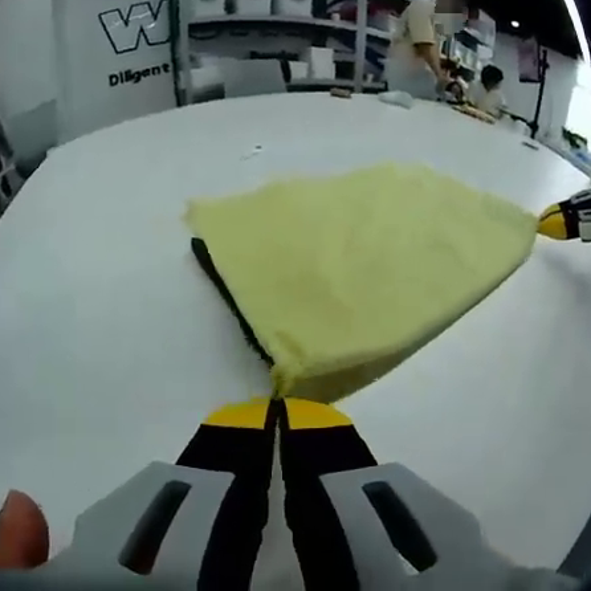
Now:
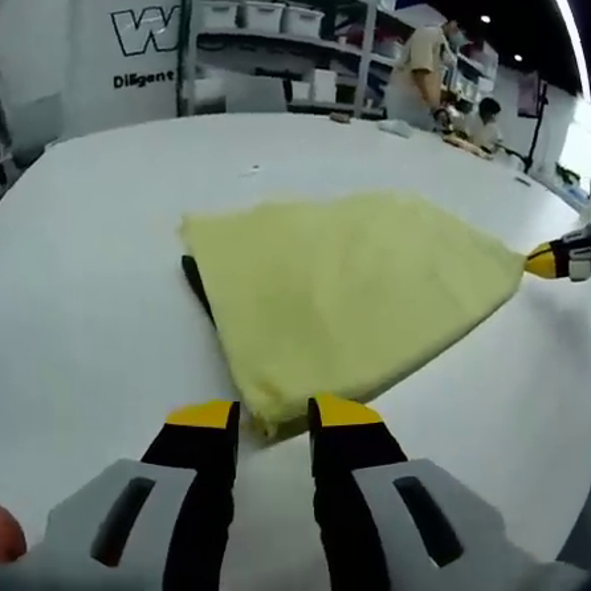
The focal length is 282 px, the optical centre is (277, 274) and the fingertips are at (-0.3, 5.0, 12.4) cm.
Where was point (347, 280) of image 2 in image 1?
[357, 251]
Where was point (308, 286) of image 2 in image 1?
[318, 261]
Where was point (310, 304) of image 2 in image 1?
[323, 276]
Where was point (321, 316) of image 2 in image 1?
[334, 288]
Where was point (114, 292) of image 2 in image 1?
[125, 284]
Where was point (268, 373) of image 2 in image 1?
[290, 334]
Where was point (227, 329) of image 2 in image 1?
[245, 301]
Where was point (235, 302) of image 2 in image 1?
[247, 281]
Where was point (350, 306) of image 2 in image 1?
[362, 277]
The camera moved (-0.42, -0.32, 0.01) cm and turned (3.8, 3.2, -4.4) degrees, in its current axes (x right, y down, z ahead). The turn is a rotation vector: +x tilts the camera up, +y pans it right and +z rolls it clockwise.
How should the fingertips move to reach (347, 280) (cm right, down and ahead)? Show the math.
Same point in image 1: (357, 251)
Lens distortion: small
Without the rotation = (357, 251) rotated by (-3.8, -3.2, 4.4) degrees = (341, 275)
Disparity in x = 341 - 347 = -6 px, too small to triangulate
Depth ~ 21.8 cm
Right of the camera = (x - centre x) * depth / focal length = (347 - 277) * 21.8 / 282 = 5.4 cm
Down from the camera = (y - centre y) * depth / focal length = (280 - 274) * 21.8 / 282 = 0.5 cm
Offset = (right, down, depth) - fingertips = (5.4, 0.5, 21.8) - (-0.3, 5.0, 12.4) = (5.7, -4.5, 9.4) cm
Would the fingertips close on that exact spot? no
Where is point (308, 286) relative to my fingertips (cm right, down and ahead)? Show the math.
Same point in image 1: (318, 261)
Lens distortion: small
Without the rotation = (318, 261) rotated by (-3.8, -3.2, 4.4) degrees = (302, 282)
Disparity in x = 302 - 308 = -6 px, too small to triangulate
Depth ~ 20.8 cm
Right of the camera = (x - centre x) * depth / focal length = (308 - 277) * 20.8 / 282 = 2.3 cm
Down from the camera = (y - centre y) * depth / focal length = (286 - 274) * 20.8 / 282 = 0.9 cm
Offset = (right, down, depth) - fingertips = (2.3, 0.9, 20.8) - (-0.3, 5.0, 12.4) = (2.6, -4.1, 8.4) cm
Would the fingertips close on that exact spot? no
